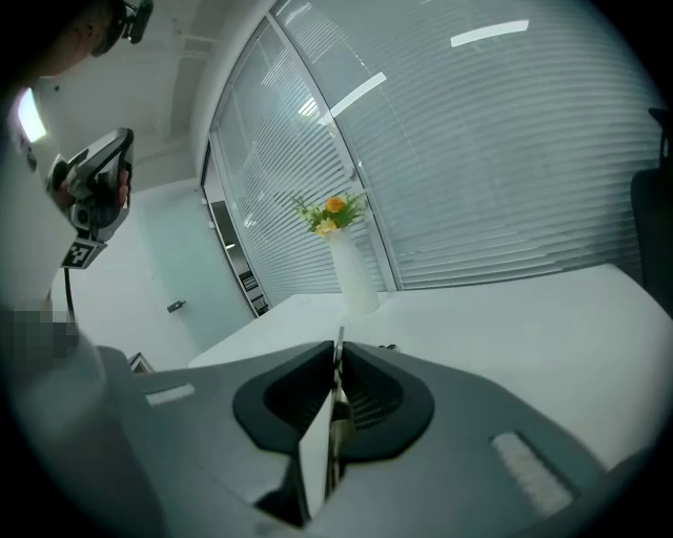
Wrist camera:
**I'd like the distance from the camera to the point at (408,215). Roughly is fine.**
Estimated at 16 in.

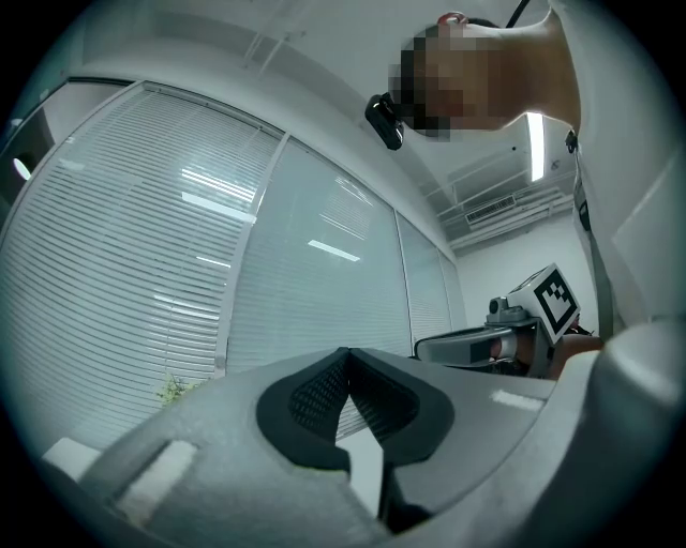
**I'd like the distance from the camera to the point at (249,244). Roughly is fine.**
Estimated at 22 in.

